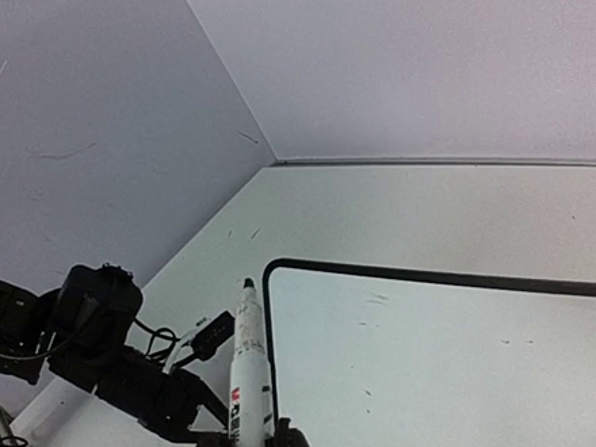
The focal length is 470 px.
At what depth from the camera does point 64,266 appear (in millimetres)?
726

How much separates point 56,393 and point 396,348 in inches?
24.60

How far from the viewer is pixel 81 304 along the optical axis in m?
0.36

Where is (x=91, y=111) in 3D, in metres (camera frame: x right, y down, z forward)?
(-0.357, -0.196, 0.741)

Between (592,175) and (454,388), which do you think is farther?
(592,175)

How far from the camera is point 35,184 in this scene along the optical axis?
26.76 inches

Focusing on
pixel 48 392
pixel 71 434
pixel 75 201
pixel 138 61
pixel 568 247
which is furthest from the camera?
pixel 138 61

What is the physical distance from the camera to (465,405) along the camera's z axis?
0.765 ft

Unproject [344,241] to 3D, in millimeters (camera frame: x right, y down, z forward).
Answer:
(65, 25, 651)

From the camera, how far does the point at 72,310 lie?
360 mm

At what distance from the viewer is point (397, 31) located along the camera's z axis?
635mm

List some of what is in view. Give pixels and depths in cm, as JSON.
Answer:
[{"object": "whiteboard", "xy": [476, 405], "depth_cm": 22.9}, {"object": "counter", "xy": [421, 214], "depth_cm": 61.5}, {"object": "marker pen", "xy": [251, 378], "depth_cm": 10.4}]

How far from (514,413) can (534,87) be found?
0.49 metres

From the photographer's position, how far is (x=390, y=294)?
25.7 cm

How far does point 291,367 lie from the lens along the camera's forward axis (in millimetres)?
307

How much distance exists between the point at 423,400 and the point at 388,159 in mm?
617

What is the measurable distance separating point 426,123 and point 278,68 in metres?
0.30

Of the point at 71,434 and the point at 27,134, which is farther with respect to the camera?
the point at 27,134
